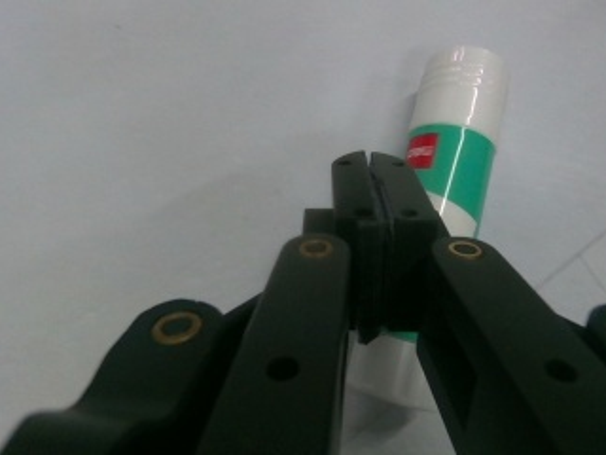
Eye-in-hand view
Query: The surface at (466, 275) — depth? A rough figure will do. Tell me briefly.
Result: I'd estimate 71 mm.
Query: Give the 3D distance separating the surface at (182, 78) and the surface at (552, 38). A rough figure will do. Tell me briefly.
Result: Approximately 128 mm.
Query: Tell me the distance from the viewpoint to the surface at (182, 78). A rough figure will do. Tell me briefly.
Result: The camera is 129 mm from the surface at (182, 78).
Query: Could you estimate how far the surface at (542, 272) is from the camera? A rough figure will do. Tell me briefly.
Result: I'd say 123 mm.
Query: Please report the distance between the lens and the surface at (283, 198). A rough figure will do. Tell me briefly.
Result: Around 124 mm.
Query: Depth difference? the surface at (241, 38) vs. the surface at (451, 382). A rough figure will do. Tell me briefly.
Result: It's 61 mm farther away.
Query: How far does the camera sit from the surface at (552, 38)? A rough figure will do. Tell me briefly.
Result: It's roughly 139 mm from the lens.
